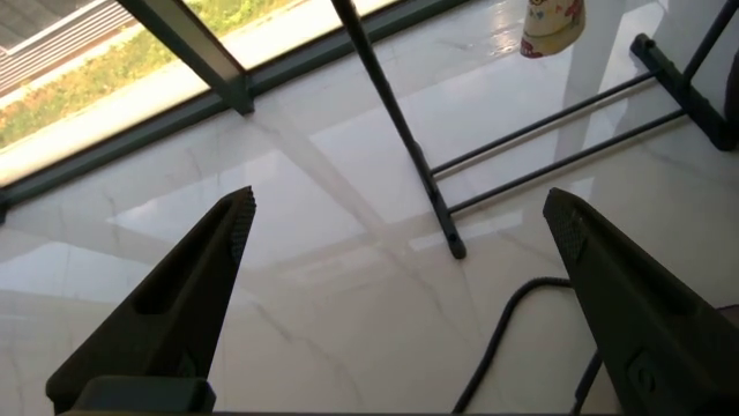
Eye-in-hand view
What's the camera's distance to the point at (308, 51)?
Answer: Around 1.008 m.
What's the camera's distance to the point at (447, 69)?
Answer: Around 0.958 m.
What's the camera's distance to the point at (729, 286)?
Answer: Around 0.691 m.
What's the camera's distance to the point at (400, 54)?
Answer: Around 0.994 m.
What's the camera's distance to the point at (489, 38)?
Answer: Around 0.949 m.
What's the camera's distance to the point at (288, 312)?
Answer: Around 0.903 m.
